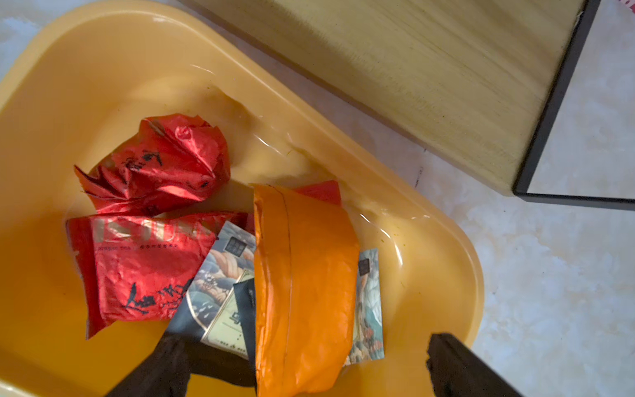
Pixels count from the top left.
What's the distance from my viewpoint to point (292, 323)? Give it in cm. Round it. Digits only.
15
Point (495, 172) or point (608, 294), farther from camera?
point (608, 294)
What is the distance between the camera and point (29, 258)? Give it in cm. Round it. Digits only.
14
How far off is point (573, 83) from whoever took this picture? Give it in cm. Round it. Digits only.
25
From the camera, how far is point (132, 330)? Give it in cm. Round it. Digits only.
17
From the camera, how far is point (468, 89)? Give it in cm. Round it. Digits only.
21
